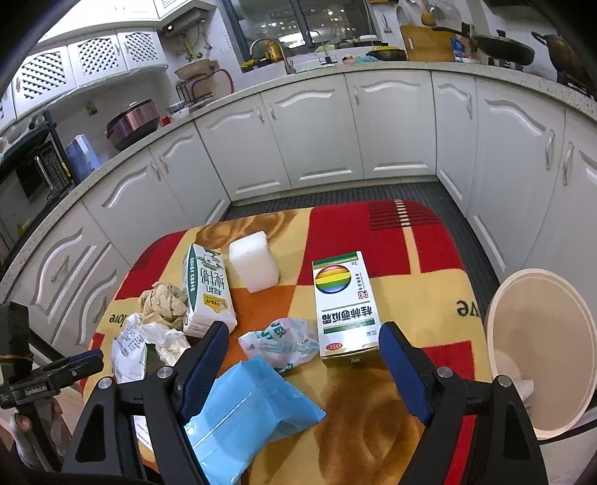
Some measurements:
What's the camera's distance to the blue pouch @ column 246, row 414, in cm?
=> Roughly 13.2 centimeters
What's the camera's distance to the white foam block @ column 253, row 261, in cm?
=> Roughly 23.0 centimeters
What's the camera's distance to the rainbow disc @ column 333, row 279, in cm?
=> Roughly 21.3 centimeters
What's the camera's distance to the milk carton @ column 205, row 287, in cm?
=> Roughly 22.6 centimeters
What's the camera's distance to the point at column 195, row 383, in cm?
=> Roughly 7.0 centimeters
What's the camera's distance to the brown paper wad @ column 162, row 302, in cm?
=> Roughly 18.7 centimeters
